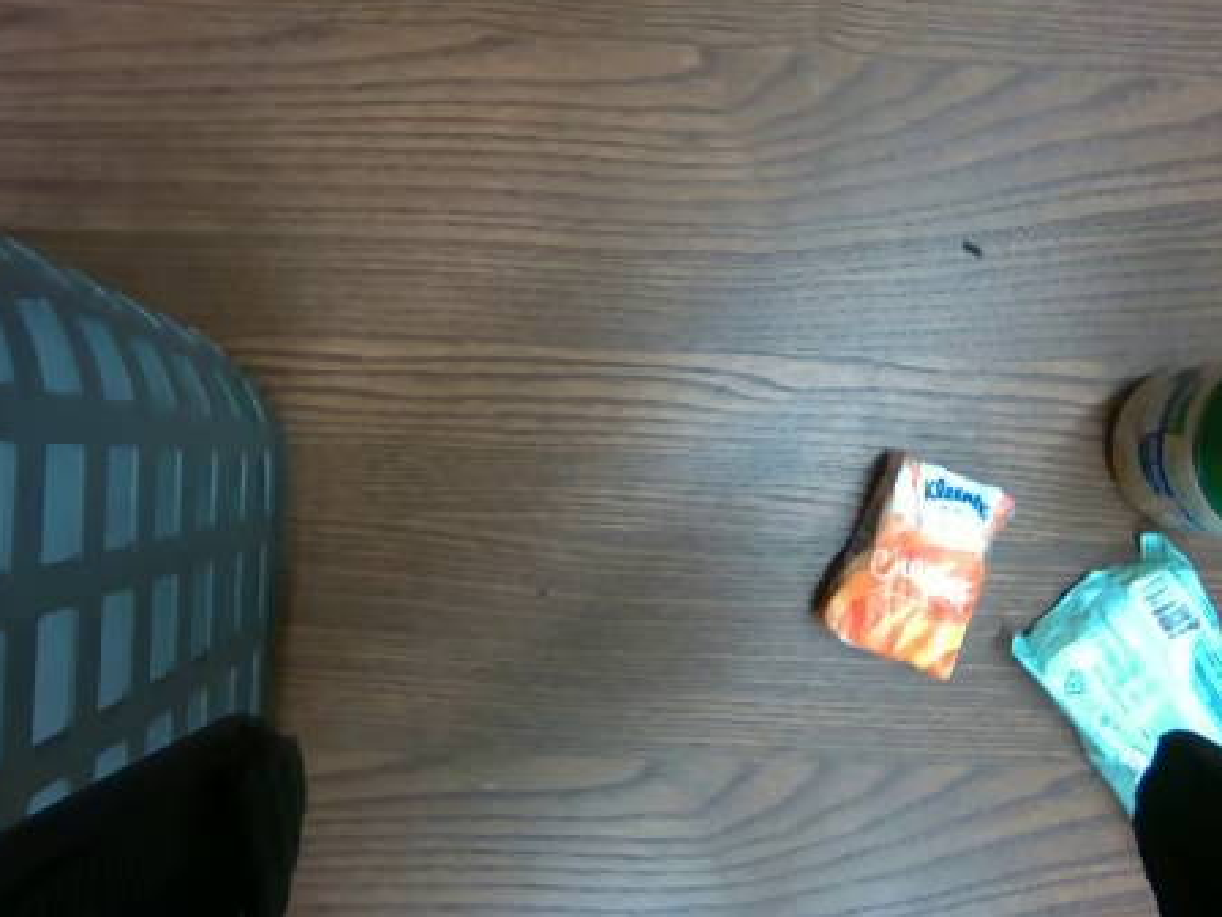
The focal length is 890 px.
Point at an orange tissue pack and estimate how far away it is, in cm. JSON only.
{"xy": [907, 586], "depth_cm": 32.6}
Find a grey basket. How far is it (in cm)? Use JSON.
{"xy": [66, 458], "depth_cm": 19.3}
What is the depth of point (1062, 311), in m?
0.359
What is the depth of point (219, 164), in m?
0.345
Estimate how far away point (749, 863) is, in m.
0.356
